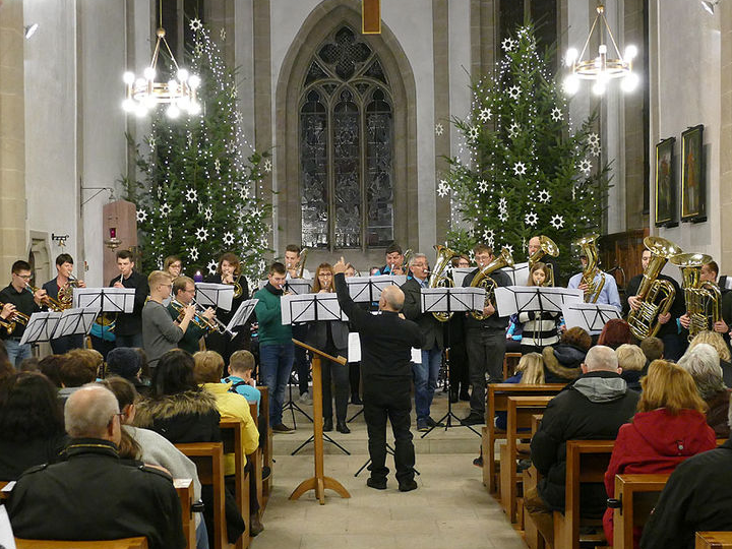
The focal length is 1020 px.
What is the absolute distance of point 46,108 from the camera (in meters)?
12.2

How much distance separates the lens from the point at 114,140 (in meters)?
15.4

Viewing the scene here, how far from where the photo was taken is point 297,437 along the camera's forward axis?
371 inches

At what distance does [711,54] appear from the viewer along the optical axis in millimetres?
11759

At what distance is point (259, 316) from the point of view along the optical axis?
9.78 m

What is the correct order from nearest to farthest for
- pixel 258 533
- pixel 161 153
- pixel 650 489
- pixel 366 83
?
pixel 650 489 < pixel 258 533 < pixel 161 153 < pixel 366 83

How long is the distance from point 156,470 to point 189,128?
1267cm

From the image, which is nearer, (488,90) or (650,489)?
(650,489)

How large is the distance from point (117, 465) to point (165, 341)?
484cm

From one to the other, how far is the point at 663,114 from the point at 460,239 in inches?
142

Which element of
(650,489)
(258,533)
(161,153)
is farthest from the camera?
(161,153)

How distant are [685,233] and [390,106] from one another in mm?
7745

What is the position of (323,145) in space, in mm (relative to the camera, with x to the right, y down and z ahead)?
(-801, -2434, 19417)

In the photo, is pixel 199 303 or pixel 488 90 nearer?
pixel 199 303

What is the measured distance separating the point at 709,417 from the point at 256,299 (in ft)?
17.0

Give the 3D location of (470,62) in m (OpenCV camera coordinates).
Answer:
(1.85, -3.76, 18.31)

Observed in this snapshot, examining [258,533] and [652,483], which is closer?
[652,483]

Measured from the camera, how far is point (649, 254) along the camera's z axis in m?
9.56

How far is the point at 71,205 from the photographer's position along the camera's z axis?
13167mm

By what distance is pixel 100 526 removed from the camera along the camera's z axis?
11.3 ft

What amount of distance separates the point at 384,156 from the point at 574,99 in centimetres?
381

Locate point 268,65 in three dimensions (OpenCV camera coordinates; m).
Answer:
(-1.76, -3.79, 18.61)

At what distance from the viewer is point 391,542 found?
644 centimetres
